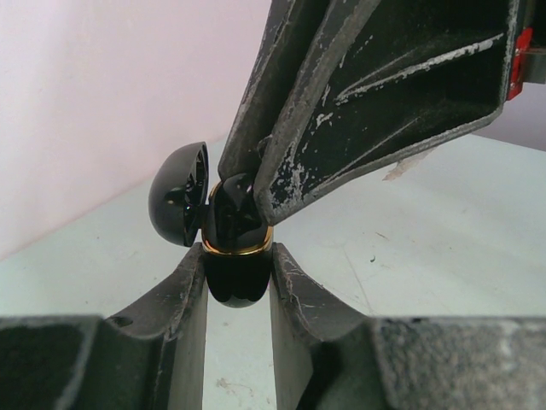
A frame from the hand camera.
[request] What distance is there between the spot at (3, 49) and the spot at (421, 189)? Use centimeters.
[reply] 64.4
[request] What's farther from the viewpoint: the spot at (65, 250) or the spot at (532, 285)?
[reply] spot at (65, 250)
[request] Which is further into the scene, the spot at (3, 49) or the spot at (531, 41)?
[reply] spot at (3, 49)
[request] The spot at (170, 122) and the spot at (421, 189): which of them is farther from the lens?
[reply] spot at (170, 122)
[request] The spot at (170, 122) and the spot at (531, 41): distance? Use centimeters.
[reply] 67.1
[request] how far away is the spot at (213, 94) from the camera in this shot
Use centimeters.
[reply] 75.7
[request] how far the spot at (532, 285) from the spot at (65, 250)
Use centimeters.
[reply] 64.9
